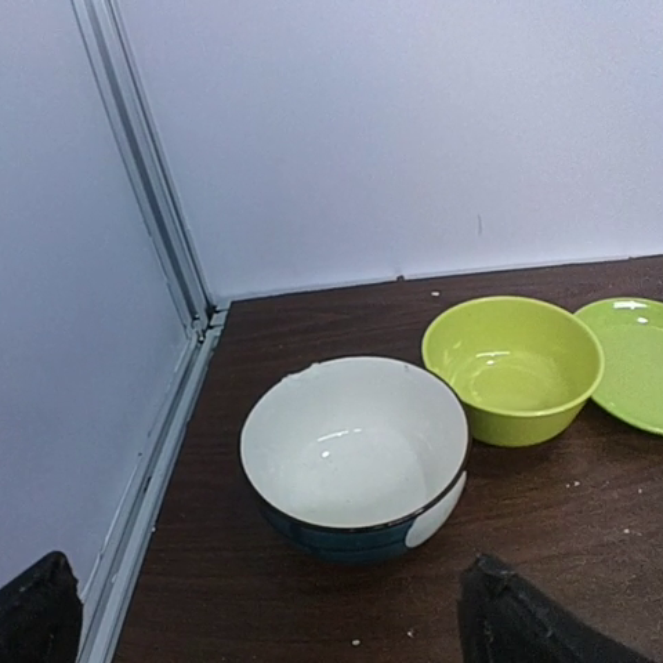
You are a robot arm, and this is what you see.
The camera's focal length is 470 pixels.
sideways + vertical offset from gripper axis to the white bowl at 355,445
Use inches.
1.9 inches right; 2.8 inches down
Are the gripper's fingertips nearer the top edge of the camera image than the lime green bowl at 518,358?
no
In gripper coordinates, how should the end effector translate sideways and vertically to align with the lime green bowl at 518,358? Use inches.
6.7 inches right; 1.6 inches down
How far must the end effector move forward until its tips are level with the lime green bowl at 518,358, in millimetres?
197 millimetres
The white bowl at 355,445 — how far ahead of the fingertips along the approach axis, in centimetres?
15.0 centimetres
